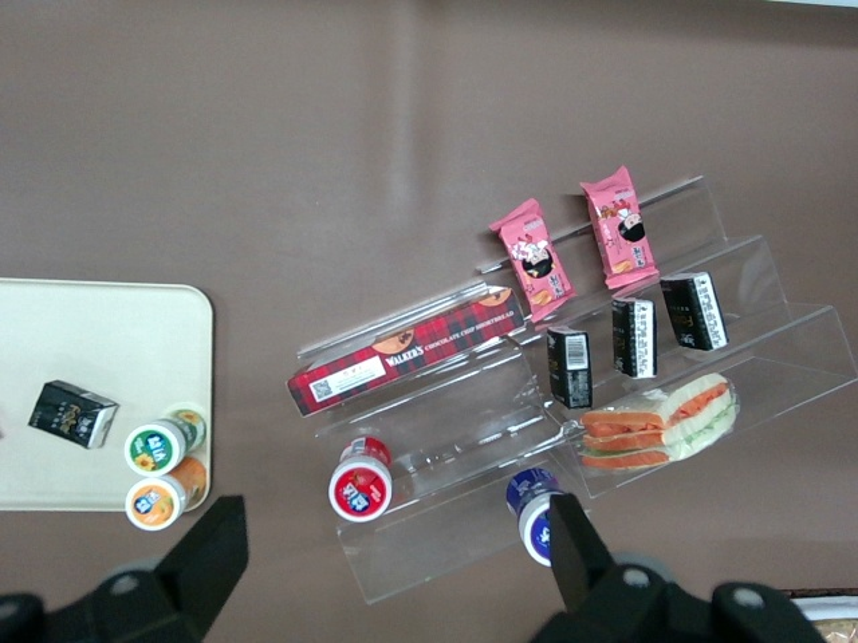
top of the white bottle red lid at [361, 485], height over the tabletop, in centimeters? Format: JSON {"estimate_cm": 17.1}
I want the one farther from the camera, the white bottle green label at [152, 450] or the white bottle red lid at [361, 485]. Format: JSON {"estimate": "white bottle green label"}
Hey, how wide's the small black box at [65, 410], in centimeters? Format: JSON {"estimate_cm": 5.5}
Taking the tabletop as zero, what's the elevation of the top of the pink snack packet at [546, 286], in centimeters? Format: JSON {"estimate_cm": 6.5}
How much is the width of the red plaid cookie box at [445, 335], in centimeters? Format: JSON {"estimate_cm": 4.1}
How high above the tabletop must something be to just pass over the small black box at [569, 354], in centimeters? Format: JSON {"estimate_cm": 13.9}
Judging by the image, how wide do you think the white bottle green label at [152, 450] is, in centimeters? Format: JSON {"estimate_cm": 4.3}
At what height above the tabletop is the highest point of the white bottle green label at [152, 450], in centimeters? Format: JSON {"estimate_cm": 8.6}
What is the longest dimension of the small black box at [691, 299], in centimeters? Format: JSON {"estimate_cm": 7.8}
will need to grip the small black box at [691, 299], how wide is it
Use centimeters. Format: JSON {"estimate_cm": 4.8}
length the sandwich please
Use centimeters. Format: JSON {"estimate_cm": 14.7}
